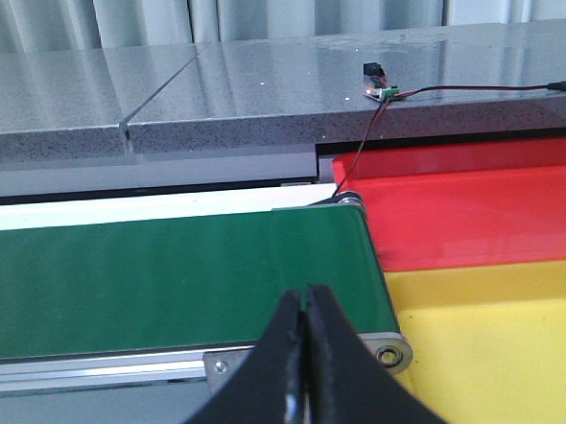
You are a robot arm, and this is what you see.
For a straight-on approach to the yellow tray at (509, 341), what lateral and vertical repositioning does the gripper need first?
right by 145 mm; down by 146 mm
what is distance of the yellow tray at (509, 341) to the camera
342 mm
